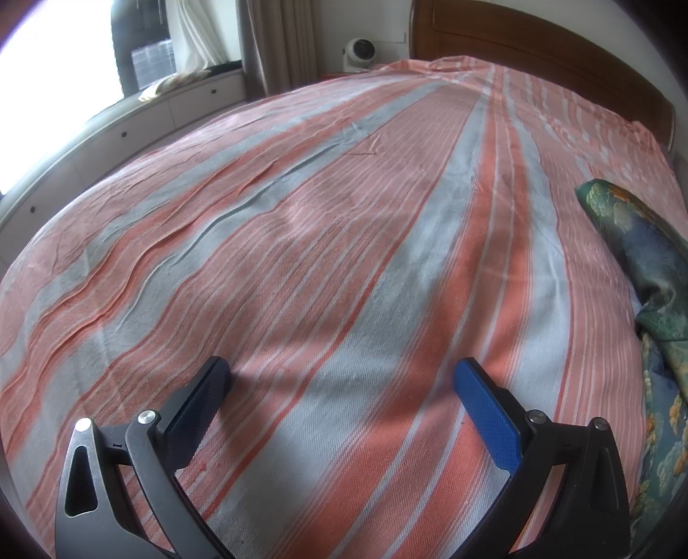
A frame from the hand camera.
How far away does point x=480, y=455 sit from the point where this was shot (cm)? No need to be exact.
Roughly 7 cm from the viewpoint.

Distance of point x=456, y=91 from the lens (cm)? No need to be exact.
44 cm from the camera.

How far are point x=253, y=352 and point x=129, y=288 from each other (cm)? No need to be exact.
The distance is about 9 cm.

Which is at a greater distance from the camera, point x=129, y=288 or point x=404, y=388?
The farther one is point x=129, y=288.

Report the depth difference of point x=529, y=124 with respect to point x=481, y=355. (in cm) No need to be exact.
29 cm.

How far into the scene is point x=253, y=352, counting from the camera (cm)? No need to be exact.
About 10 cm from the camera.

